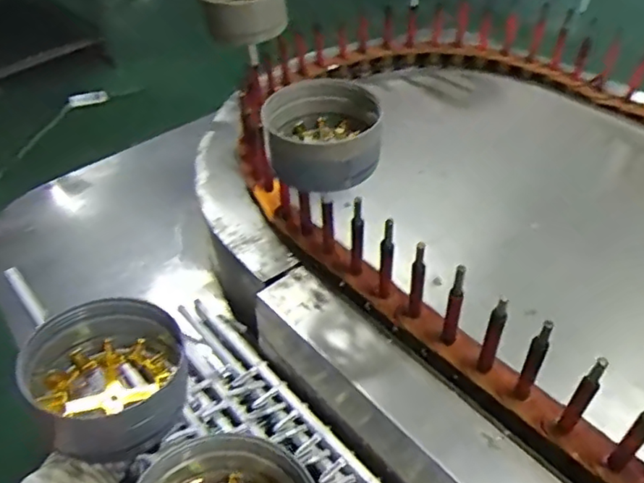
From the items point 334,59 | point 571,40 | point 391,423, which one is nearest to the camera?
point 391,423

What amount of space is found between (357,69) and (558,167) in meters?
0.477

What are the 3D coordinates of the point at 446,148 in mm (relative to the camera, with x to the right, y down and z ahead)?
(285, -213, 1295)

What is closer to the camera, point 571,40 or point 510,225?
point 571,40

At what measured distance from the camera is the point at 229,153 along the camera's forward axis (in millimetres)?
1014

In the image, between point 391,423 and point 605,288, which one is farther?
point 605,288

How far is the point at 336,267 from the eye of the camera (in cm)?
80.1

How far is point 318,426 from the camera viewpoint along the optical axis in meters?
0.769

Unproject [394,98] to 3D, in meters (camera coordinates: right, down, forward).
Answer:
(0.165, -0.325, 1.285)

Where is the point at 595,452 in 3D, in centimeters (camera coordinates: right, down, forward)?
(28.5, 22.0, 59.2)

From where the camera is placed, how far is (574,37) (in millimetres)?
1111

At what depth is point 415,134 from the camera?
4.297 ft

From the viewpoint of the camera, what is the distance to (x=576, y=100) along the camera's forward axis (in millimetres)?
1141

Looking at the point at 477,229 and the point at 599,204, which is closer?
the point at 599,204

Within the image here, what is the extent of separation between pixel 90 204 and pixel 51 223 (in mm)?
90

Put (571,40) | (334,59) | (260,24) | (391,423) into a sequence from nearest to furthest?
(391,423)
(260,24)
(571,40)
(334,59)

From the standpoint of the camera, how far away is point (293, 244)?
845mm

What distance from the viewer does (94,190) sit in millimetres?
1275

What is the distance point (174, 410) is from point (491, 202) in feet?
3.174

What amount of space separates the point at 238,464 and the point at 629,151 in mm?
978

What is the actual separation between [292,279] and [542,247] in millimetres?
667

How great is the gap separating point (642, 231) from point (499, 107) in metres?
0.382

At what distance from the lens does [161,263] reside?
3.625ft
